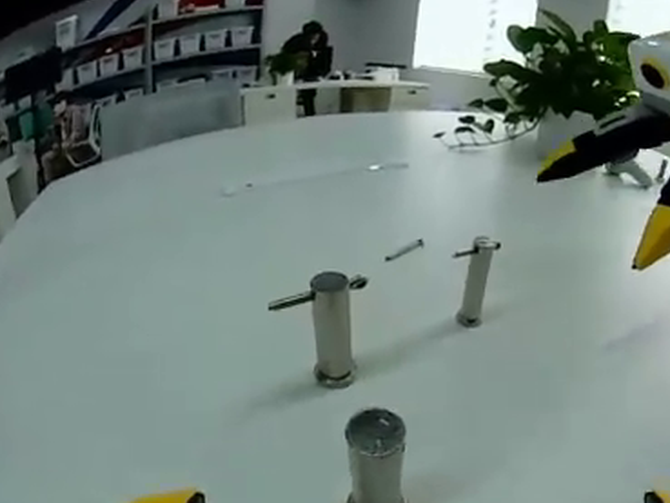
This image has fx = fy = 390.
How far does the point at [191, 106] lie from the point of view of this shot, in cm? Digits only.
101.1
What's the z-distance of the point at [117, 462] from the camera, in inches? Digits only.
6.5
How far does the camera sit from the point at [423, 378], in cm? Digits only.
21.1
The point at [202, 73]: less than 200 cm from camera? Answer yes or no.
No.
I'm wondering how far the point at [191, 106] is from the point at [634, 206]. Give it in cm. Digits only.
110.5
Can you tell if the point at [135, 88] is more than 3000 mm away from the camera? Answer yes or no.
Yes.
